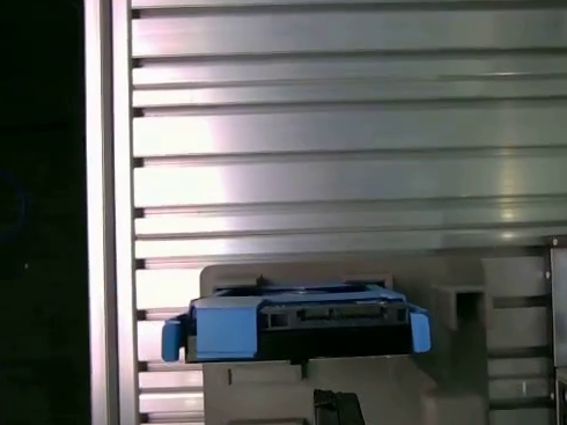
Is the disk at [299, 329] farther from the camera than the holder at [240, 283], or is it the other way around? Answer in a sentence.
I'd go with the holder.
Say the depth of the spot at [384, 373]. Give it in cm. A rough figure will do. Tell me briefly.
34 centimeters, roughly.
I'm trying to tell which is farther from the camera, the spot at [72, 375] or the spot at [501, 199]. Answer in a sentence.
That would be the spot at [72, 375].
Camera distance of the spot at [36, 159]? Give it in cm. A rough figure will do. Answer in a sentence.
The spot at [36, 159] sits about 122 centimeters away.
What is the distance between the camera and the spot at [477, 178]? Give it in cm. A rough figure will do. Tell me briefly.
36 centimeters, roughly.
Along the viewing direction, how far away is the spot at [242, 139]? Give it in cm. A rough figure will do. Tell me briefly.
Estimated at 37 centimeters.
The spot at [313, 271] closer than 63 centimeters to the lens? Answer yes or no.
yes
